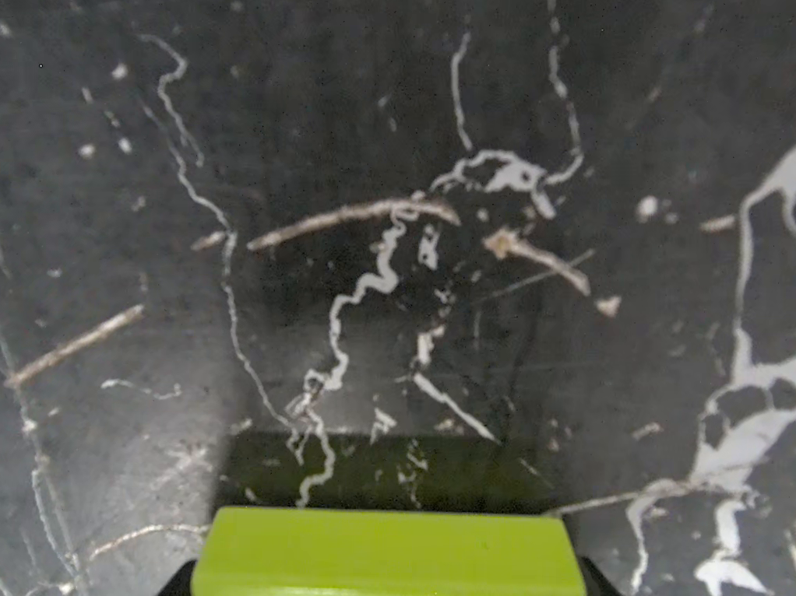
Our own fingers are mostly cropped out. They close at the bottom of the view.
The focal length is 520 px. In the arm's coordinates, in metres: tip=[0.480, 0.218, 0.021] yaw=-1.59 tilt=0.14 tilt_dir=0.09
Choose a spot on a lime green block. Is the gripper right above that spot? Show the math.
Lime green block: pixel (392, 588)
Where the gripper would land: (393, 585)
Offset right in the picture ≈ 0.000 m
Offset up in the picture ≈ 0.012 m
Picture right, in the arm's axes = (cos(yaw), sin(yaw)) = (cos(-1.59), sin(-1.59)) = (-0.019, -1.000)
Picture up, in the arm's axes = (-sin(yaw), cos(yaw)) = (1.000, -0.019)
Move = offset right · picture right + offset up · picture up = 0.000 · (-0.019, -1.000) + 0.012 · (1.000, -0.019) = (0.012, 0.000) m
Target = tip + move = (0.480, 0.218) + (0.012, 0.000) = (0.492, 0.218) m
Length of the move = √(0.012² + 0.000²) = 0.012 m
Lined up (within 0.02 m)? 0.012 < 0.02, so yes
